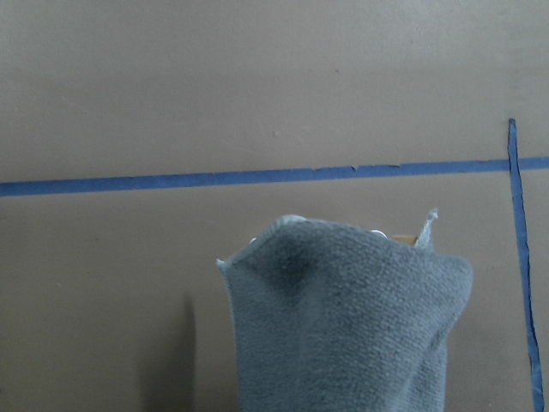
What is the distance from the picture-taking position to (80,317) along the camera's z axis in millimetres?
283

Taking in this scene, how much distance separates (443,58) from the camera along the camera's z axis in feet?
1.073

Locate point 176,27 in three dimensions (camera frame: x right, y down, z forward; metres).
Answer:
(-0.076, -0.138, 0.306)

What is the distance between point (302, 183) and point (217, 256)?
85 millimetres

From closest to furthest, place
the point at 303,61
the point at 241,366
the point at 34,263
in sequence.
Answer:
1. the point at 241,366
2. the point at 34,263
3. the point at 303,61

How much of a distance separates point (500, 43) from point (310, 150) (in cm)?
18.8

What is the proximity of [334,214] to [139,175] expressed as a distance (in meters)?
0.149

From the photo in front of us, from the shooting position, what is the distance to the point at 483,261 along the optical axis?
0.318m

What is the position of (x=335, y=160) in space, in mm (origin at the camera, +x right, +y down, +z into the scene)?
(47, -37, 311)

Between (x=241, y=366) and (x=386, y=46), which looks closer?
(x=241, y=366)

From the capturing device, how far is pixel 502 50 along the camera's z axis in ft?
1.093

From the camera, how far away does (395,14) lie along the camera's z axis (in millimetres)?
326

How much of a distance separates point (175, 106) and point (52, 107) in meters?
0.088

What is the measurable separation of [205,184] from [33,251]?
13.0cm

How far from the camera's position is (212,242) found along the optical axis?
0.973 ft

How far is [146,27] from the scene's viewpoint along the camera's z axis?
30.3 centimetres

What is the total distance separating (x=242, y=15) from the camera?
0.312 meters

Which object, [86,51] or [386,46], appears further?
[386,46]

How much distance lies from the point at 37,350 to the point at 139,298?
0.254 feet

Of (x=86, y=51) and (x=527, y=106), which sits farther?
(x=527, y=106)

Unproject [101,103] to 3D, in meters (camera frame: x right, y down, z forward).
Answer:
(-0.128, -0.078, 0.295)

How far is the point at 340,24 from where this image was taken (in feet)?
1.050

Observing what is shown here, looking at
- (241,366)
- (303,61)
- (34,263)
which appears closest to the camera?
(241,366)
